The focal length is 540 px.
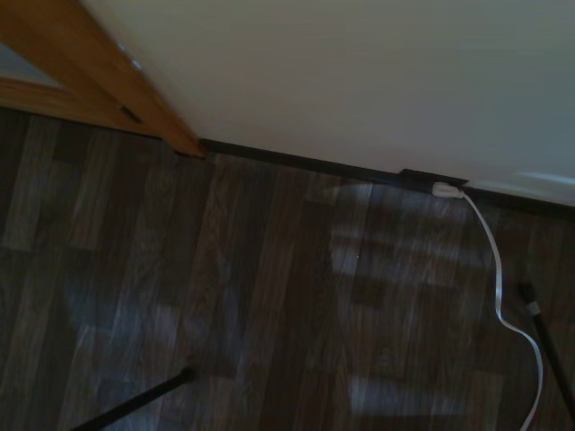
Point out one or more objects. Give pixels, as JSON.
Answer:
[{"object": "white plug", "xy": [447, 190]}, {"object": "wood-plank floor", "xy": [270, 296]}, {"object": "dark outlet", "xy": [430, 180]}]

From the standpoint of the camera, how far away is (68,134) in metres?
1.008
